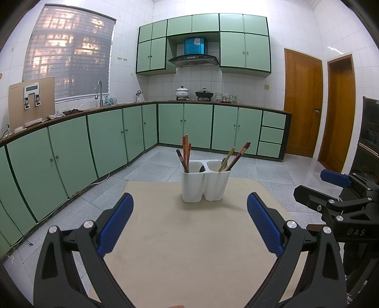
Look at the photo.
How far is the beige table at (190, 248) from where the picture was taken, in millimetres? Roughly is fine. Just the number.
299

Would you say pixel (176, 251) is behind the white two-compartment utensil holder at (205, 181), depth-wise, from the camera's view?
no

From the camera, how far is pixel (218, 191), in millimetres? Roughly is fine. Just the number.
456

Estimate how far from the lens pixel (177, 194) is. Report lengths in millimetres. Roughly is fine. Just the number.
501

Tell me the distance between the camera and pixel (245, 139). Report lengths in millimetres. Roughly is fine. Just the number.
2064

